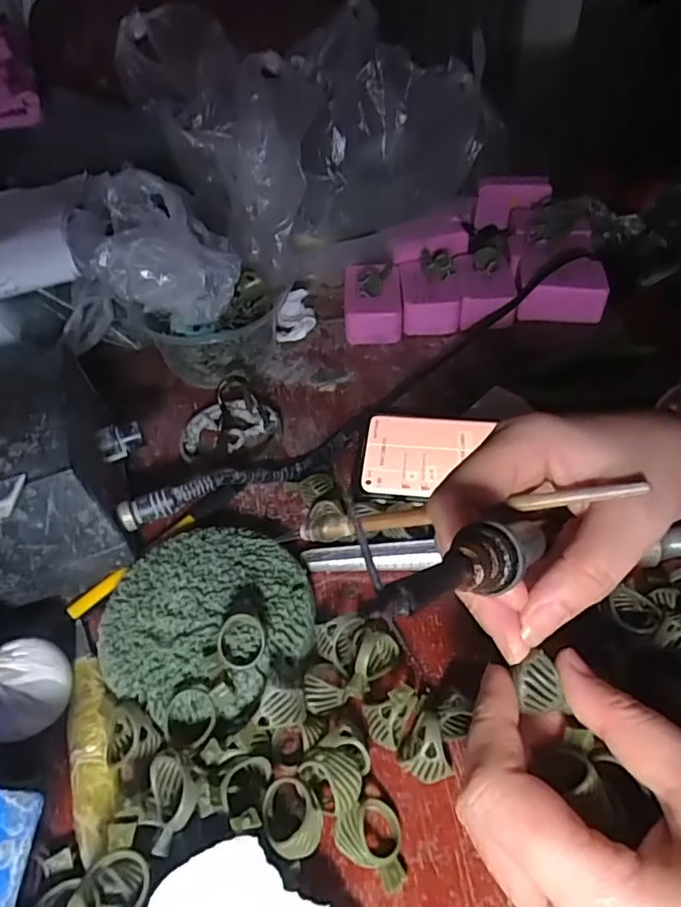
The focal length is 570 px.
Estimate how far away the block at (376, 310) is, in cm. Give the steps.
Edges: (373, 264), (373, 345)
Real span parallel to the image plane ≈ 6.8 cm
Span in pixels = 345 − 264 = 81 px
Distance from the camera = focal length × real span ÷ span in pixels = 570 × 6.8 ÷ 81 = 47.9 cm
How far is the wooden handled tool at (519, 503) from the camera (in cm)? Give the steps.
Edges: (299, 532), (646, 492)
Real span parallel to the image plane ≈ 14.4 cm
Span in pixels = √((646 − 299)² + (532 − 492)²) = 349 px
Distance from the camera = focal length × real span ÷ span in pixels = 570 × 14.4 ÷ 349 = 23.5 cm
